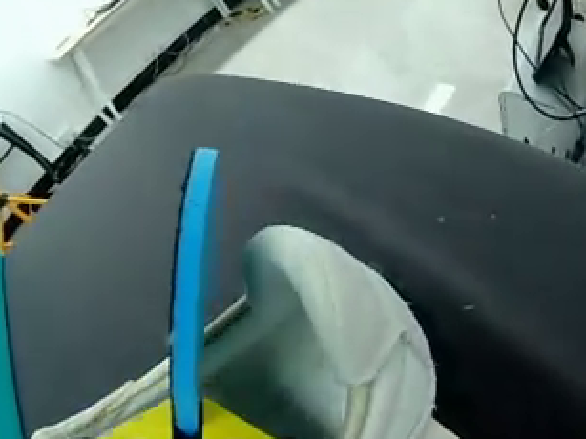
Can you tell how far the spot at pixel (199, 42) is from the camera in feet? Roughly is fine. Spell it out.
ten feet

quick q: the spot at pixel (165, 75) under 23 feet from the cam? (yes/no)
yes

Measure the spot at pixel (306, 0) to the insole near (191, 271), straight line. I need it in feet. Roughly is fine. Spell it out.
nine feet

